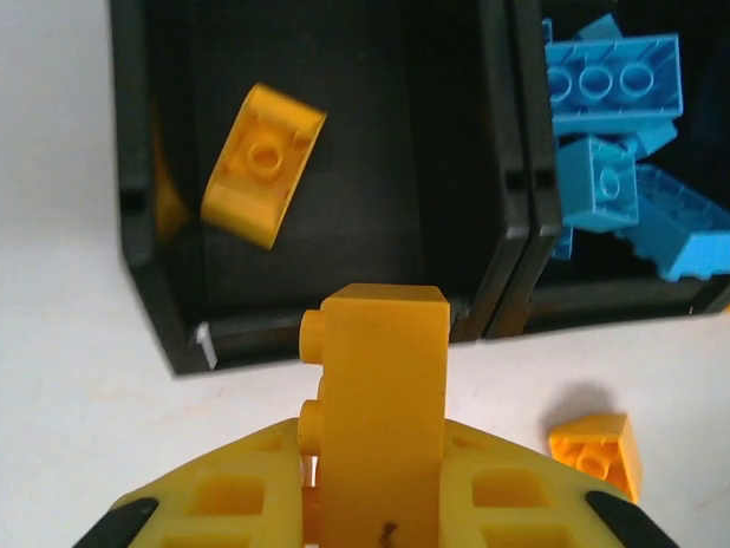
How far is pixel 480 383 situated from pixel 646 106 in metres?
0.138

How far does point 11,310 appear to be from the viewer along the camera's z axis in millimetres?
187

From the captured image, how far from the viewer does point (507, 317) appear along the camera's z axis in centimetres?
17.9

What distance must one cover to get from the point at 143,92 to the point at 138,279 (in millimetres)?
51

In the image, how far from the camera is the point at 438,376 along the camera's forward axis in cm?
7.1

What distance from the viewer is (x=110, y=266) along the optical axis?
0.638 feet

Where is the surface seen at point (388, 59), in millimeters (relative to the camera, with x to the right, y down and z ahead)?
(11, -102, 220)

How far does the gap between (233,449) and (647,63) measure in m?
0.207

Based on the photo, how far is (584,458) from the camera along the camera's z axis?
214mm

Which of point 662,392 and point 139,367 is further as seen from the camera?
point 662,392

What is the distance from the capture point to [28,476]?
185 mm

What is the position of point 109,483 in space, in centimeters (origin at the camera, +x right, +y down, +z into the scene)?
(-10.6, 8.7, 19.1)

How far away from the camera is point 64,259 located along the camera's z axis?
19.1cm

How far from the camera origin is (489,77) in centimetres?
14.7

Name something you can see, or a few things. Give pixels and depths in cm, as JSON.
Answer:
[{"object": "yellow brick", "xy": [383, 369], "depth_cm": 7.1}]

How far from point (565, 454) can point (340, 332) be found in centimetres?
19.3

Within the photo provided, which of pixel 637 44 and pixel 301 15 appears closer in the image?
pixel 637 44

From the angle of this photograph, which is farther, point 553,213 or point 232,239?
point 232,239
